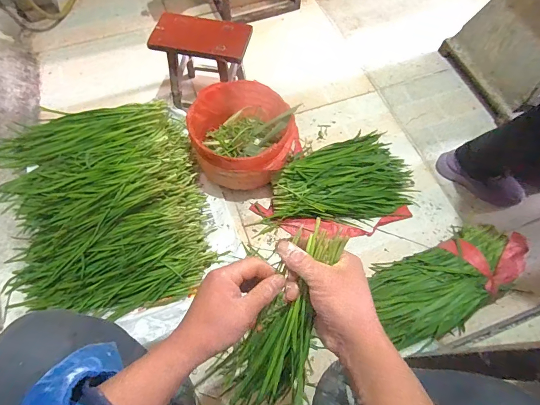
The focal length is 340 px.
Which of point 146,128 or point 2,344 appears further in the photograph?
point 146,128

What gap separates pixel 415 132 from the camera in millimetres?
1112

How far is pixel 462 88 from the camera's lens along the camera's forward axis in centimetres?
116.4

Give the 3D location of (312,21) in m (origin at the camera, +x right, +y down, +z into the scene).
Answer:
(0.168, -0.719, 1.356)

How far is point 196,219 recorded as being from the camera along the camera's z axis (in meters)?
0.916

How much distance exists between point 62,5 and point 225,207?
119.7cm

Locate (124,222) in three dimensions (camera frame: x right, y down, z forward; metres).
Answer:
(-0.365, 0.049, 0.843)

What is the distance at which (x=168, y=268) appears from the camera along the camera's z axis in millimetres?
859

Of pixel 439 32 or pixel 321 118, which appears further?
pixel 439 32

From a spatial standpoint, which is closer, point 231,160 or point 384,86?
point 231,160

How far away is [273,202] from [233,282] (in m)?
0.612

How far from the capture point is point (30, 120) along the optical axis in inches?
44.31

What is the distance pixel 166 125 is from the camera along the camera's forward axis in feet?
3.395

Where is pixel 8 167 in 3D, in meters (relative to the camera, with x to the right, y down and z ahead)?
(-0.796, -0.108, 1.019)

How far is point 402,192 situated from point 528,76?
483mm

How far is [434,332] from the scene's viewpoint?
787mm

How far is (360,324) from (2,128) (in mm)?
1252

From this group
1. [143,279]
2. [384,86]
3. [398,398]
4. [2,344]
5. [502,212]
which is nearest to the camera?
[398,398]

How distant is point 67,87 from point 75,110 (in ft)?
0.397

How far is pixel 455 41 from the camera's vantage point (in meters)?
1.202

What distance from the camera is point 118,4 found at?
1.420 metres

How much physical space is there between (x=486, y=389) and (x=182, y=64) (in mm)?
1103

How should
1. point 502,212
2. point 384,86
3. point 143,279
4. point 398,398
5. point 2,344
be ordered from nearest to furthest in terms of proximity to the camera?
point 398,398
point 2,344
point 143,279
point 502,212
point 384,86
